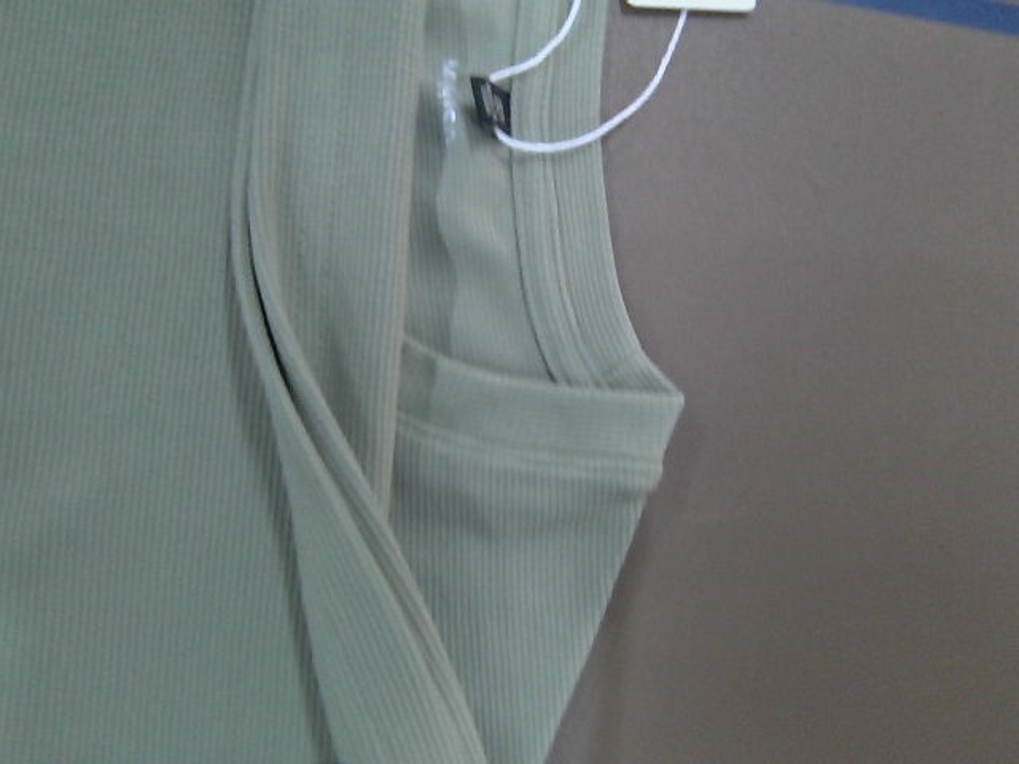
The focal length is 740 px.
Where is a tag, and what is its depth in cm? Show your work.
Location: (489, 96)
Edges: (489, 82), (493, 131)
Apparent size = √((493 - 489)² + (131 - 82)²) = 49 px
Actual size ≈ 1.3 cm
Distance = focal length · actual size / apparent size = 740 · 1.3 / 49 = 19.6 cm
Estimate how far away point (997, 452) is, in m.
0.225
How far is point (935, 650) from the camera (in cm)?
21.8
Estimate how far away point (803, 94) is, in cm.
21.8
